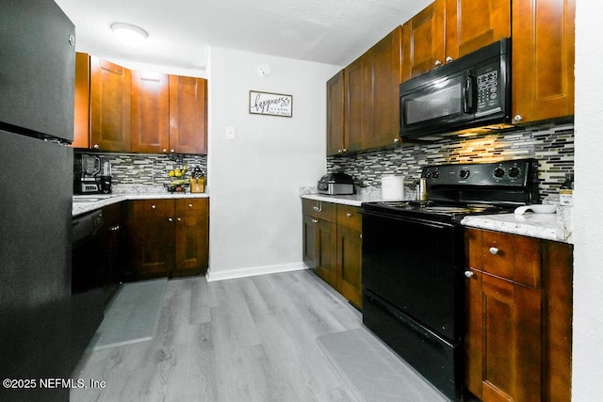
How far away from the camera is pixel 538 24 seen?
1.29m

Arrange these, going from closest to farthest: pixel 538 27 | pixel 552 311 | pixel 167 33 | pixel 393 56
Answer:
pixel 552 311 < pixel 538 27 < pixel 393 56 < pixel 167 33

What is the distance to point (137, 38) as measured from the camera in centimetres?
271

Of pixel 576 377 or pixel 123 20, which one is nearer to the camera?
pixel 576 377

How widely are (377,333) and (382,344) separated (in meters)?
0.06

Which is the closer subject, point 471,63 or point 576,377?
point 576,377

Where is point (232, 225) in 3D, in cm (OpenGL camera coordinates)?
(-73, -26, -303)

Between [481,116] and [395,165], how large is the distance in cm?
114

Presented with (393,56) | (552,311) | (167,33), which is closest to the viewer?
(552,311)

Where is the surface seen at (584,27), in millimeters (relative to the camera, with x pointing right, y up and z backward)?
(593, 363, -600)

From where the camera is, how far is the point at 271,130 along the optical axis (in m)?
3.16

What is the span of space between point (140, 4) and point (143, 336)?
245cm

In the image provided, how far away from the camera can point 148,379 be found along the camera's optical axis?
1.45 meters

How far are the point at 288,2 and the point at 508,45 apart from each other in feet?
5.09

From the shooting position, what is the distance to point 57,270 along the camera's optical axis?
91 cm

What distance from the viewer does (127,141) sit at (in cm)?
303

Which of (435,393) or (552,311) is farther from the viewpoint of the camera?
(435,393)

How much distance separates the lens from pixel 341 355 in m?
1.65

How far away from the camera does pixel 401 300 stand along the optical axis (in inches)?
62.8

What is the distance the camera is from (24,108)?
0.71 m

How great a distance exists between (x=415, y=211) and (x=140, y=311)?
2.12 metres

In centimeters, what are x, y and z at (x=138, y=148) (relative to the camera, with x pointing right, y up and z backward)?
(-176, 57, -308)

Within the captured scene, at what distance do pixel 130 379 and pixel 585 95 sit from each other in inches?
80.0
